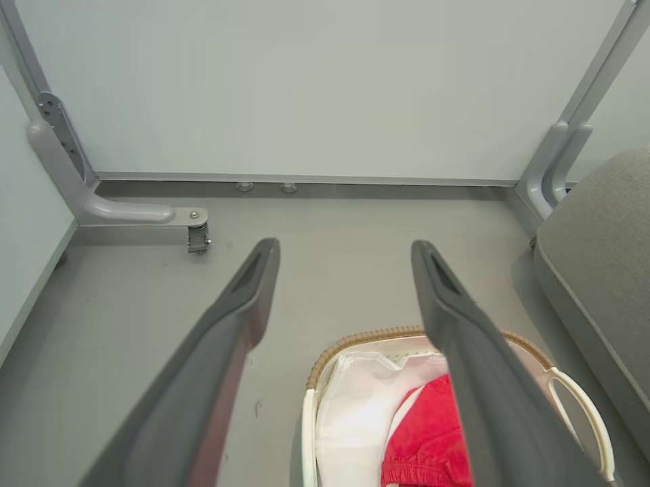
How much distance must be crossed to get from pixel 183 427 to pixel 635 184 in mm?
573

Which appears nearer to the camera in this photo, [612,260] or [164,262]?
[612,260]

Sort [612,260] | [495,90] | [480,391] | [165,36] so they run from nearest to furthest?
1. [480,391]
2. [612,260]
3. [165,36]
4. [495,90]

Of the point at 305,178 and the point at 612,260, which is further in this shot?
the point at 305,178

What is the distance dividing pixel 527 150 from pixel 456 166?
6.45 inches

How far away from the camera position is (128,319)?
0.534m

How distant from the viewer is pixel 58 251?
19.93 inches

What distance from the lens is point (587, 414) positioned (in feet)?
1.087

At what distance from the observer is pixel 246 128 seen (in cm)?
60.5

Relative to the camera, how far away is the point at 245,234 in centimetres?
67.7

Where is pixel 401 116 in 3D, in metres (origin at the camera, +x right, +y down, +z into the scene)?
(0.147, -0.244, 0.619)

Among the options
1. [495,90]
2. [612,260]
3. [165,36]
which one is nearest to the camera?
[612,260]

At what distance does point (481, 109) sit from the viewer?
625 millimetres

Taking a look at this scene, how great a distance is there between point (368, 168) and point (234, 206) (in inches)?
11.98

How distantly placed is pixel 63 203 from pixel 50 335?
8.06 inches

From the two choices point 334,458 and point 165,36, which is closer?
point 334,458

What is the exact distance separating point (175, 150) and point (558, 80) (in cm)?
74.4

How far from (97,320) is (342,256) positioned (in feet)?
1.405

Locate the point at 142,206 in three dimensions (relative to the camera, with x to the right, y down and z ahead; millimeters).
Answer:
(-315, -65, 574)

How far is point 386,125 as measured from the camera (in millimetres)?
629

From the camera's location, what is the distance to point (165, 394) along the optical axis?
0.063 metres

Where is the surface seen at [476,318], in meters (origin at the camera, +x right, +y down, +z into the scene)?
(0.035, 0.017, 0.075)

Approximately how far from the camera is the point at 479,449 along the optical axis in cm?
6.2
